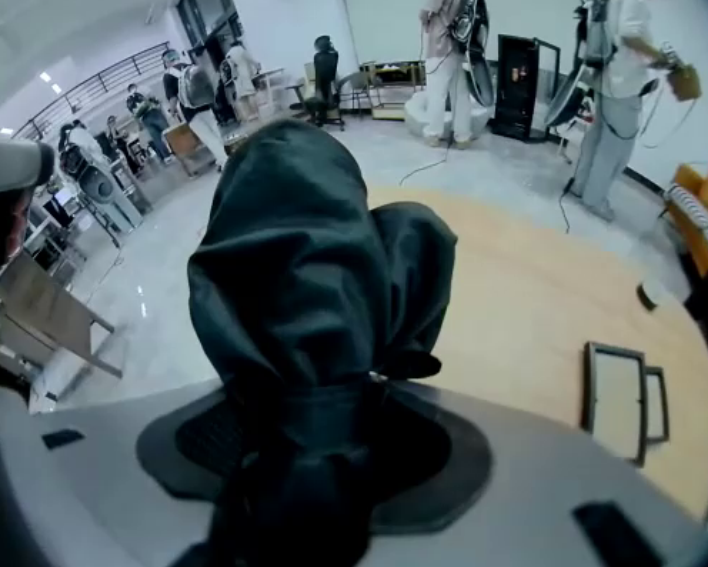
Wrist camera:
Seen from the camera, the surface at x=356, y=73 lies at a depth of 86.3 inches.
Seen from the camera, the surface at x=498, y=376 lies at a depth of 8.7 inches.
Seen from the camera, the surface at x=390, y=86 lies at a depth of 83.0 inches.
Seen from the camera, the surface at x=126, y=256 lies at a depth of 50.9 inches.
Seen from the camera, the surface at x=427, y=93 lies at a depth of 54.9 inches.
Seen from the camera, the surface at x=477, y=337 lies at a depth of 9.8 inches.
